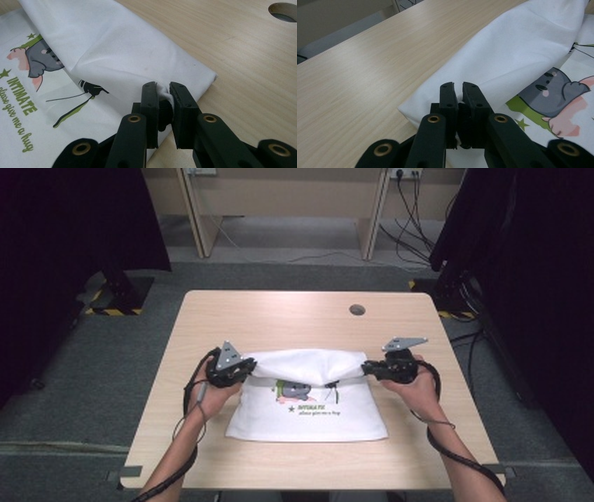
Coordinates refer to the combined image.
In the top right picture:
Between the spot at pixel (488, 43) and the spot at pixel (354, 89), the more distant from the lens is the spot at pixel (354, 89).
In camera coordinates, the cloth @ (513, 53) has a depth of 0.172 metres.
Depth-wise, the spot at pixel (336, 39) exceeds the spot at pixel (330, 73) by 1.584 metres.
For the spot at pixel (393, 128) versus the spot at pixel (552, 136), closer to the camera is the spot at pixel (552, 136).
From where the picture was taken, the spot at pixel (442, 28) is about 0.301 metres away.
